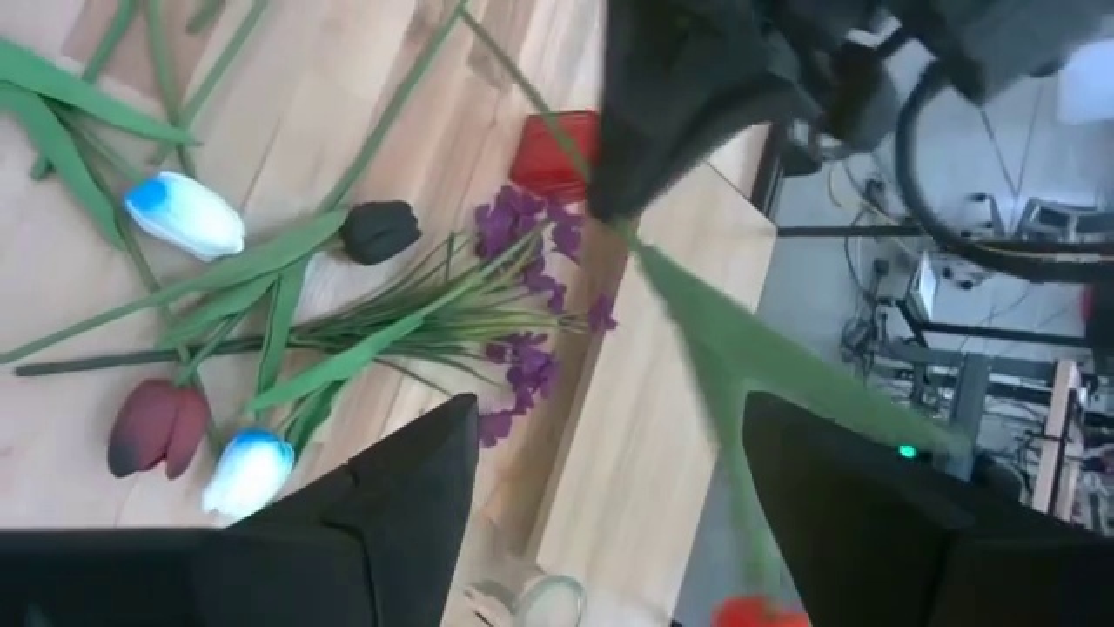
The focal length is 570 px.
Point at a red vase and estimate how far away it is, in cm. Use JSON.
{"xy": [557, 155], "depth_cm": 37.9}
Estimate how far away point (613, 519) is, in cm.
45.7
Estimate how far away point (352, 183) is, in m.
0.338
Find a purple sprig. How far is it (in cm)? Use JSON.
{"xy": [530, 370], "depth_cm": 41.1}
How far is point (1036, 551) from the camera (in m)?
0.049
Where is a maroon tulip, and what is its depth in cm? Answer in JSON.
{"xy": [157, 427], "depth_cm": 26.1}
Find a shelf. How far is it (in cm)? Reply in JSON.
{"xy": [644, 418], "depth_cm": 46.7}
